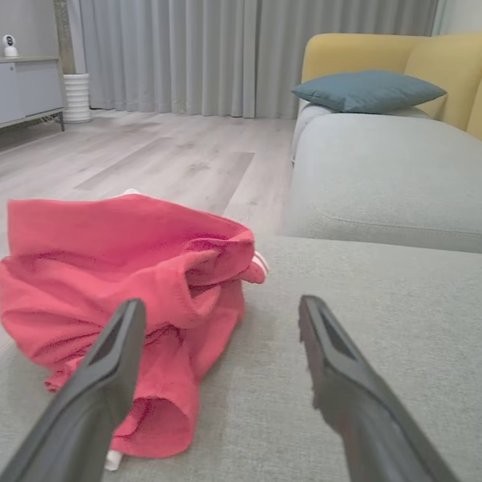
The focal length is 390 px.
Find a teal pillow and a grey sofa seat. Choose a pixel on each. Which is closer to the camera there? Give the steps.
Teal pillow: at (366, 92), depth ≈ 156.0 cm
Grey sofa seat: at (401, 181), depth ≈ 72.2 cm
Depths: 72.2 < 156.0
Closer: grey sofa seat
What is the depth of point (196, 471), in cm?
22.0
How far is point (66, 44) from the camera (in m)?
3.004
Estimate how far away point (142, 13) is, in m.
3.427
